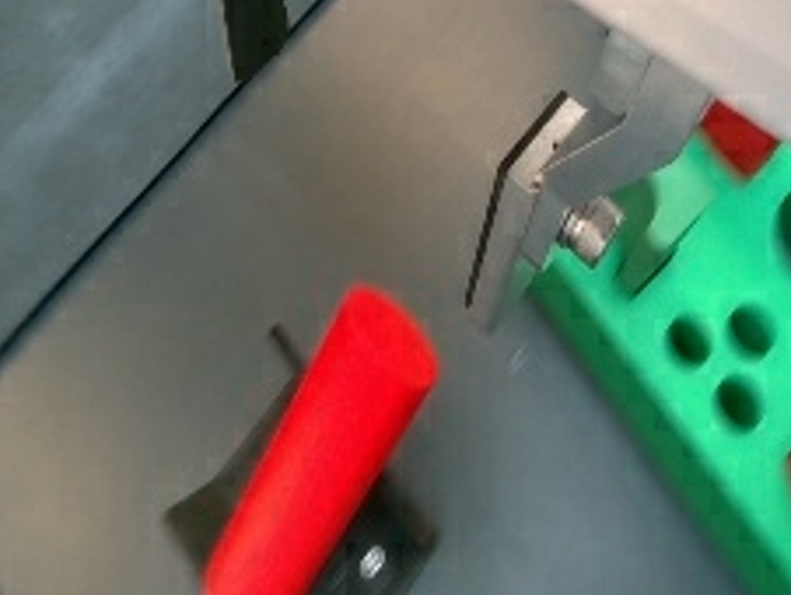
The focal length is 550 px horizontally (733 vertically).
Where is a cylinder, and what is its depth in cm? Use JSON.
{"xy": [372, 369], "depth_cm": 23.0}
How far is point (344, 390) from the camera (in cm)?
23.7
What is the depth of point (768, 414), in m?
0.276
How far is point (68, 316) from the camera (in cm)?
40.7
